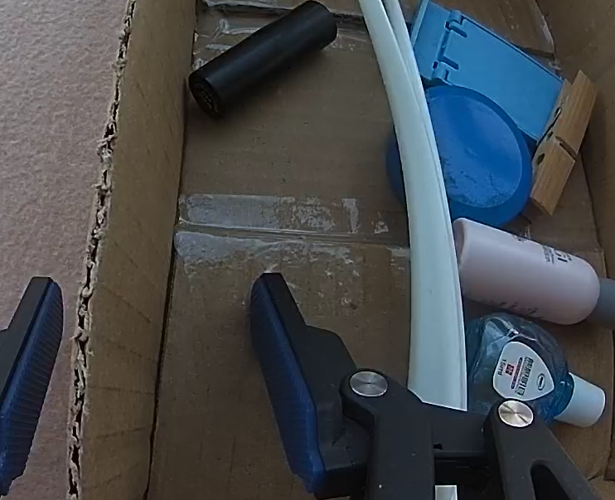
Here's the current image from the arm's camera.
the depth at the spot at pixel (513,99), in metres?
Depth: 0.171 metres.

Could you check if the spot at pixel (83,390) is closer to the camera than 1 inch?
No

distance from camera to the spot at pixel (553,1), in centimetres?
19.1 centimetres or so.

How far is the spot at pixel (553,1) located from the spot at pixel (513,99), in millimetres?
It comes to 67 millimetres.

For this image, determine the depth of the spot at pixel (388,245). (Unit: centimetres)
Roughly 15.0 centimetres.

